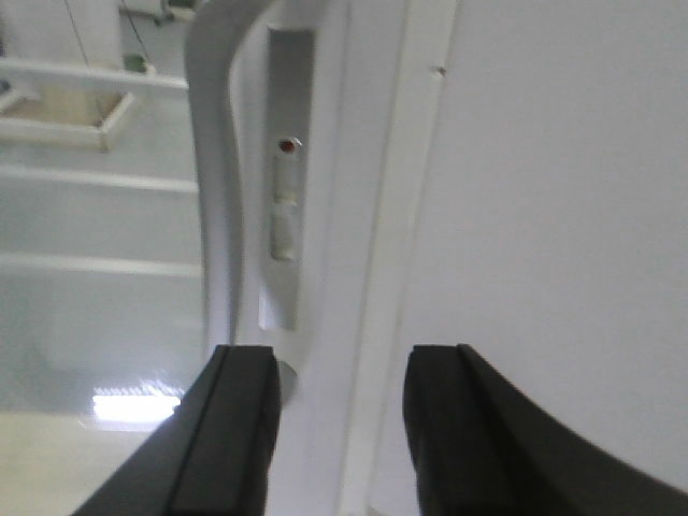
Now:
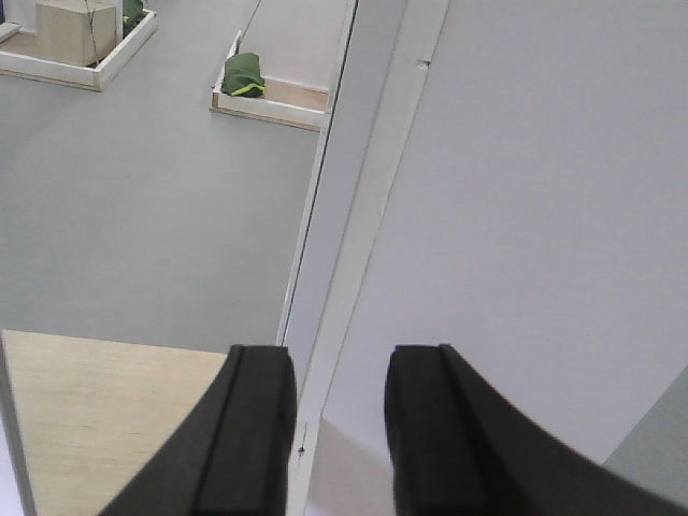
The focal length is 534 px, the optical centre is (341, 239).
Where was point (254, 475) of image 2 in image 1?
on the gripper
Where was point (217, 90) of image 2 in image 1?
hidden
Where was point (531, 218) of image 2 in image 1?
[585, 242]
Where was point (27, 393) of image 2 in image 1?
[45, 475]
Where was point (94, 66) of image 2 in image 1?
[99, 124]
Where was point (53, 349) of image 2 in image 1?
[70, 423]
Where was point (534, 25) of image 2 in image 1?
[568, 10]
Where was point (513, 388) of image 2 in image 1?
hidden
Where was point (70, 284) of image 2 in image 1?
[85, 351]
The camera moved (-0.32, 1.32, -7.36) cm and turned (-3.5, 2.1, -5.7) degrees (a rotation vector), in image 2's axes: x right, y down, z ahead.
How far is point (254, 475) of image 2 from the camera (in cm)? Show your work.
Match in image 1: it moves with the camera, so can't triangulate
Estimated depth ~ 7.3 cm
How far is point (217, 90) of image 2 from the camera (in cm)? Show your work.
Match in image 1: hidden, so can't triangulate
Estimated depth ~ 260.4 cm
